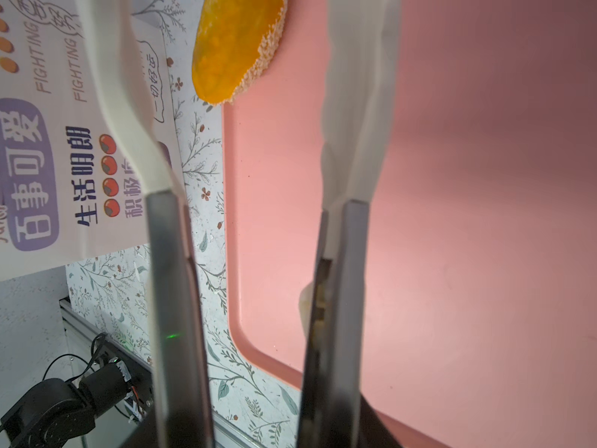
In the image, the sideways direction away from the ridged yellow bun for the gripper is right.
The pink tray at (492, 366) lies, in relation to the ridged yellow bun, on the right side of it in the image.
In image terms, the vertical direction the ridged yellow bun must move to reach the pink tray at (492, 366) is down.
